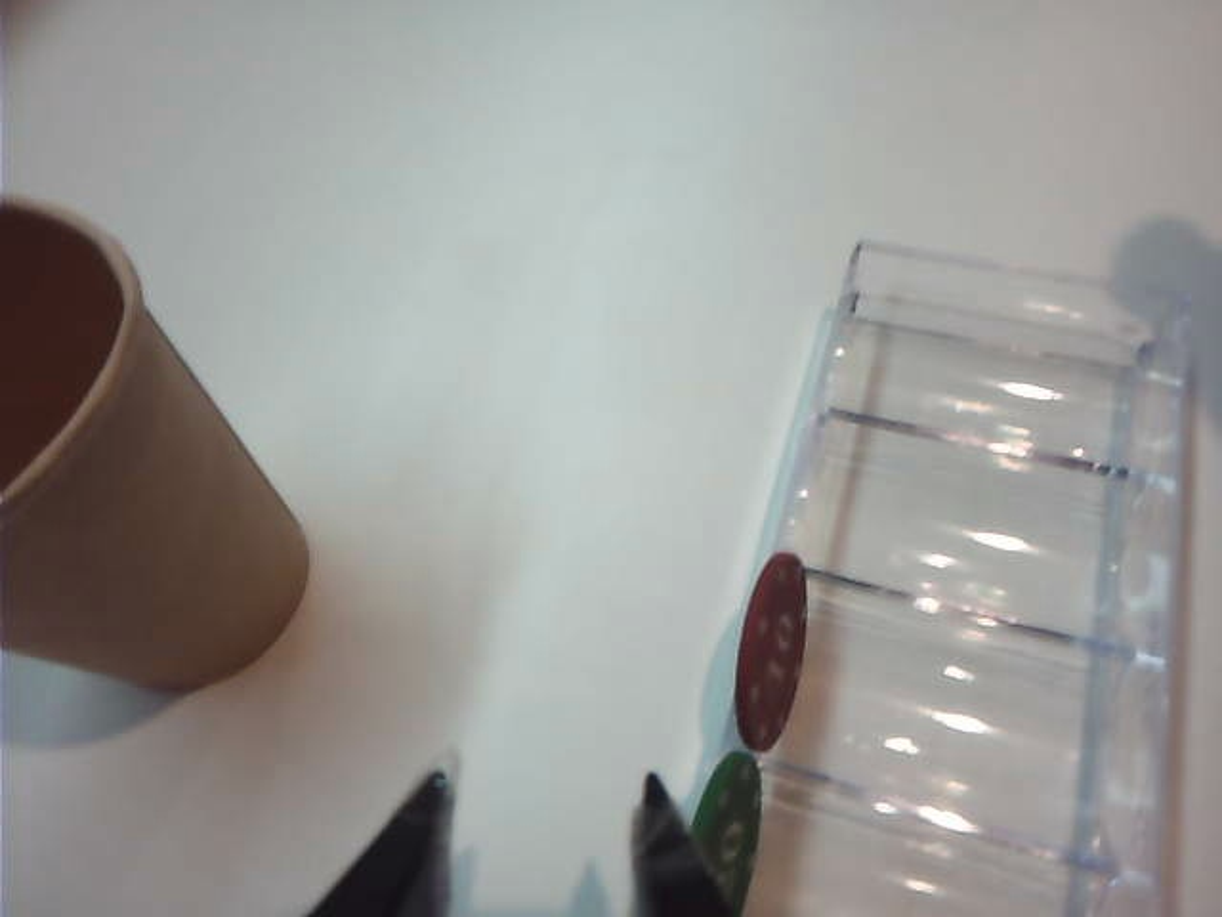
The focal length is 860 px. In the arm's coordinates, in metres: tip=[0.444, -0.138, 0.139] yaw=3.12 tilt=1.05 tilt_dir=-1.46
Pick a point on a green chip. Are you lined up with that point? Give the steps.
Green chip: at (726, 822)
Spot straight below the gripper: (676, 885)
Offset right in the image ~ 0.013 m
Offset up in the image ~ 0.007 m
Image right, in the arm's axes = (cos(yaw), sin(yaw)) = (cos(3.12), sin(3.12)) = (-1.000, 0.022)
Image up, in the arm's axes = (-sin(yaw), cos(yaw)) = (-0.022, -1.000)
Move = offset right * image right + offset up * image up = 0.013 * (-1.000, 0.022) + 0.007 * (-0.022, -1.000) = (-0.013, -0.007) m
Goal = tip + move = (0.444, -0.138) + (-0.013, -0.007) = (0.431, -0.145) m
Distance to move = sqrt((-0.013)**2 + (-0.007)**2) = 0.015 m
Lined up (within 0.02 m)? 0.015 < 0.02, so yes
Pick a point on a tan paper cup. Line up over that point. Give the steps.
Tan paper cup: at (134, 516)
Spot straight below the gripper: (676, 885)
Offset right in the image ~ -0.075 m
Offset up in the image ~ 0.046 m
Image right, in the arm's axes = (cos(yaw), sin(yaw)) = (cos(3.12), sin(3.12)) = (-1.000, 0.022)
Image up, in the arm's axes = (-sin(yaw), cos(yaw)) = (-0.022, -1.000)
Move = offset right * image right + offset up * image up = -0.075 * (-1.000, 0.022) + 0.046 * (-0.022, -1.000) = (0.074, -0.048) m
Goal = tip + move = (0.444, -0.138) + (0.074, -0.048) = (0.518, -0.186) m
Distance to move = sqrt(0.074**2 + (-0.048)**2) = 0.088 m
Lined up already (within 0.02 m)? 0.088 >= 0.02, so no
